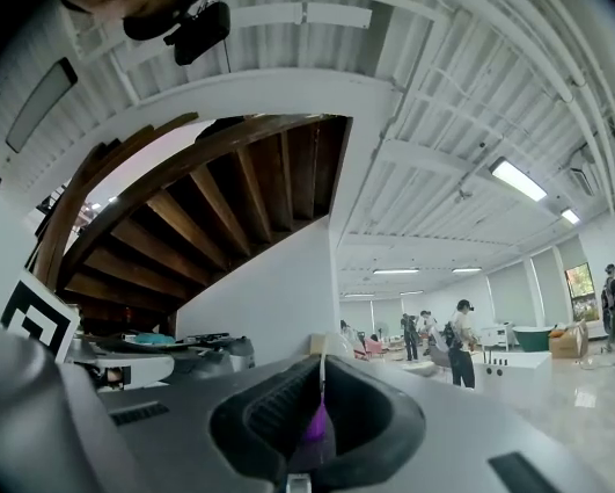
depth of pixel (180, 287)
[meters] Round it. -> approximately 1.52 m
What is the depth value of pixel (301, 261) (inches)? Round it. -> approximately 76 in
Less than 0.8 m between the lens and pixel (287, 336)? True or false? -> false
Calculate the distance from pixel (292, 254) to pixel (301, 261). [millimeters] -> approximately 129 mm
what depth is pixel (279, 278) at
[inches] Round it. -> approximately 72 in
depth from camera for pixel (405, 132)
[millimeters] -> approximately 1218 mm
